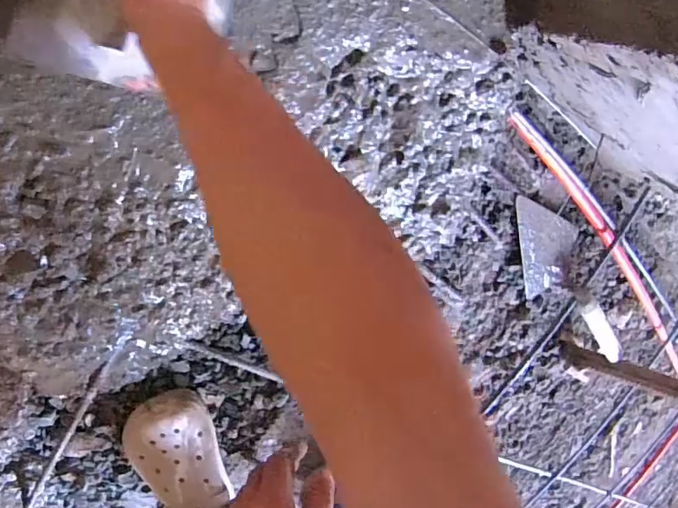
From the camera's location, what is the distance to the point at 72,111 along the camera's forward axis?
36.9cm

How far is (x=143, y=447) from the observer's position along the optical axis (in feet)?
1.942

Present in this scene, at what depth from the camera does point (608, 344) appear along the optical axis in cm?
79.8

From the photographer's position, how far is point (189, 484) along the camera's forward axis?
23.31 inches

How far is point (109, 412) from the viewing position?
59.4cm

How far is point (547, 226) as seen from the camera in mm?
711

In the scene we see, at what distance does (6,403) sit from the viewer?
1.631 feet
